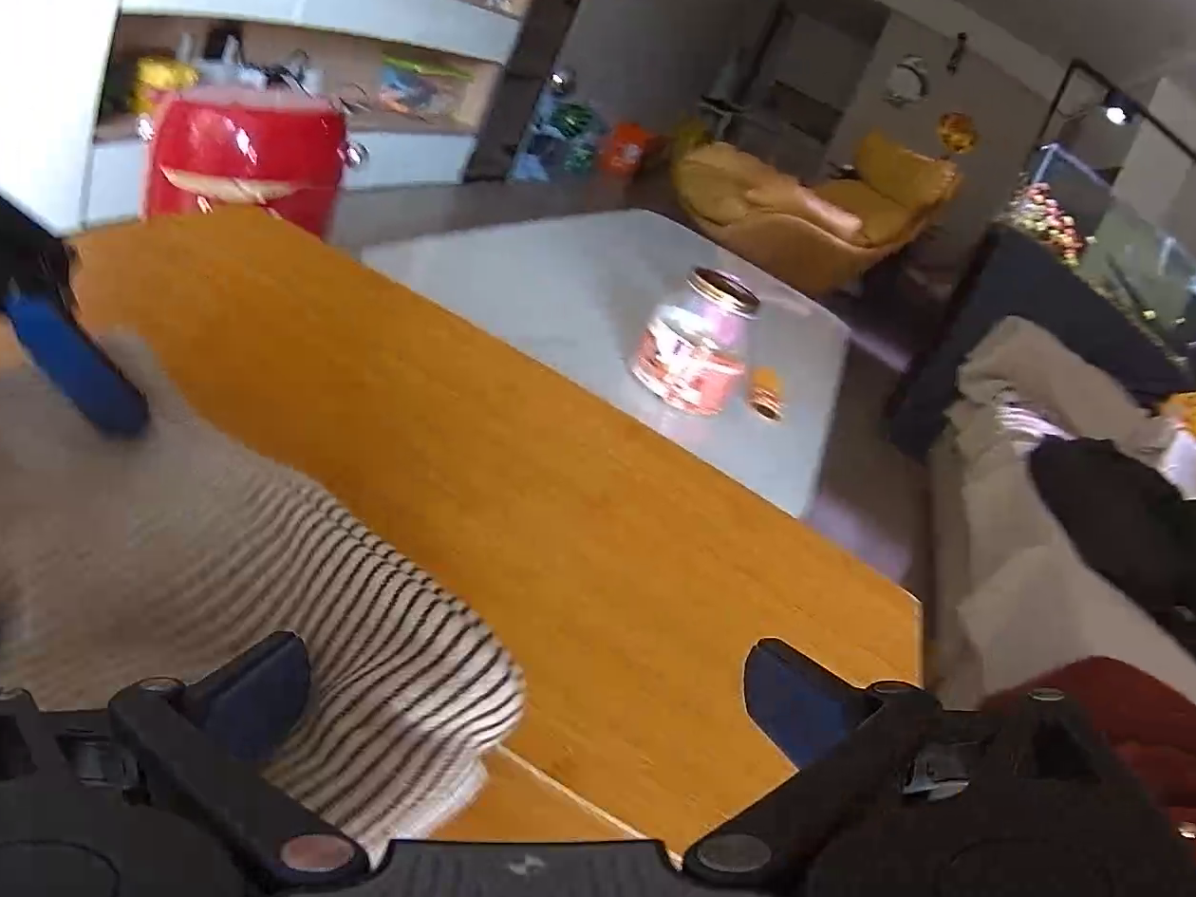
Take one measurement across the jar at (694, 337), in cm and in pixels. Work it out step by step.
Actual size ≈ 11.5 cm
Edges: (650, 319), (745, 359)
Size in the image = sqrt((745 - 650)^2 + (359 - 319)^2) = 103 px
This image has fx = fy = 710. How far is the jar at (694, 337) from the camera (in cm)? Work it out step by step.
Distance from the camera = focal length * actual size / size in the image = 710 * 11.5 / 103 = 79.3 cm
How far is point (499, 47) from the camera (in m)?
2.361
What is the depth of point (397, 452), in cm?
33.5
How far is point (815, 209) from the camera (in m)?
2.035
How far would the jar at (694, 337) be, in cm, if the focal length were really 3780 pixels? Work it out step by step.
Distance from the camera = focal length * actual size / size in the image = 3780 * 11.5 / 103 = 422.0 cm
